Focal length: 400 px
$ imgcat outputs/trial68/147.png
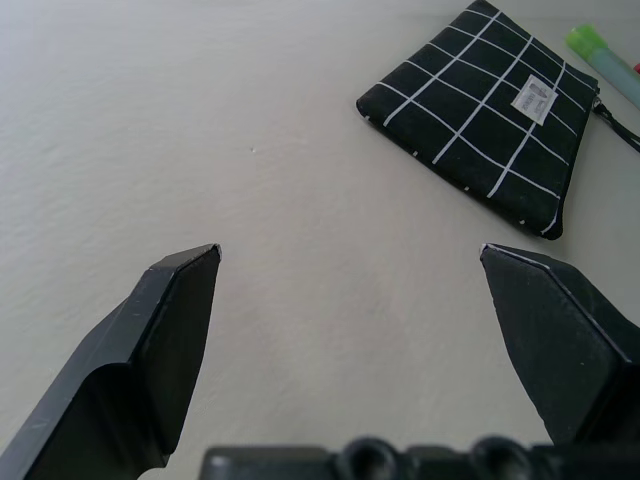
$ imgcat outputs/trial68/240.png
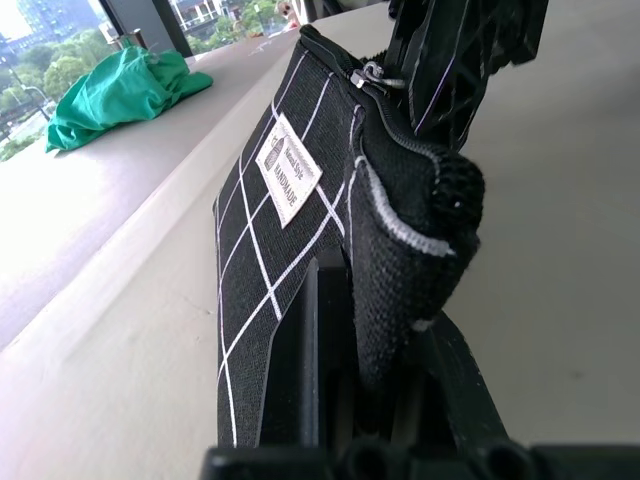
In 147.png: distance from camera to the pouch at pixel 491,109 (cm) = 25.4
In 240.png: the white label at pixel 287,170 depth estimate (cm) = 15.6
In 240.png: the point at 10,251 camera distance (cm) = 33.7
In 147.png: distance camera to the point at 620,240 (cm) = 24.5
